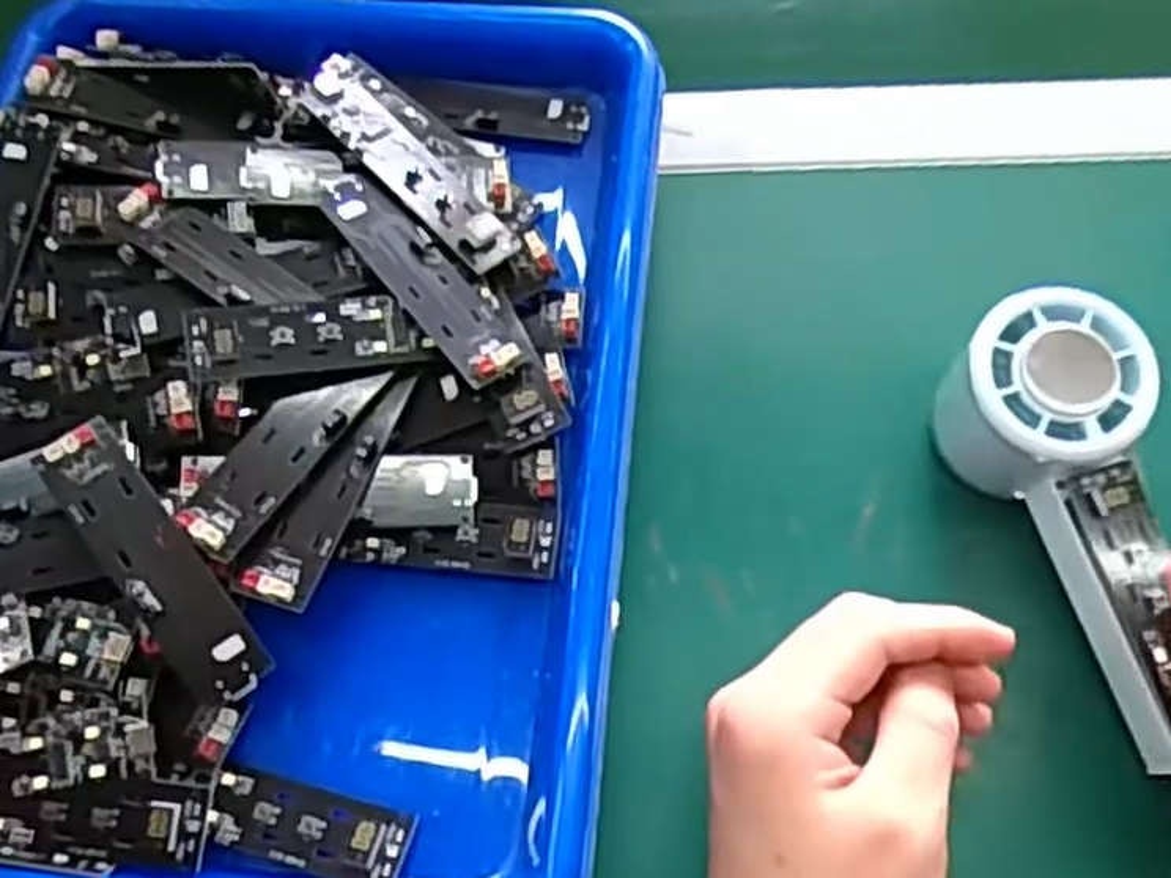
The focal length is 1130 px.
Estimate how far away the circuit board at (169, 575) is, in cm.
33.5
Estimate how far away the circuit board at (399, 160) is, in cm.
39.8
